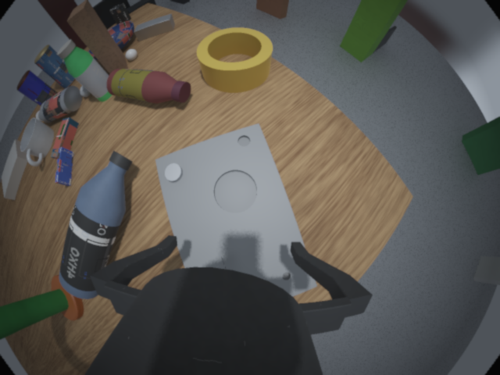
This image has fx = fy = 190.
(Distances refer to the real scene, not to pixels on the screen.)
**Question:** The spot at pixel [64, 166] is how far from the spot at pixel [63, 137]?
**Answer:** 59 mm

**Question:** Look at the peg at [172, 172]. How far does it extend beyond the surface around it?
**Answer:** 7 mm

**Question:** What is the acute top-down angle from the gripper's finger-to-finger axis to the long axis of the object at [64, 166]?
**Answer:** 79 deg

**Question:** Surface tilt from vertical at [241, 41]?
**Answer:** 0 deg

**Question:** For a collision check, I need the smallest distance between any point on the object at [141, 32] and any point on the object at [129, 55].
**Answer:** 53 mm

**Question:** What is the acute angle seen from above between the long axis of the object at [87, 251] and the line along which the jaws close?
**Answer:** 66 deg

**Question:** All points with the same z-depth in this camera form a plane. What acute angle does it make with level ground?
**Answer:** 9 deg

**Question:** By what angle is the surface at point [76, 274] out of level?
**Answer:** 31 deg

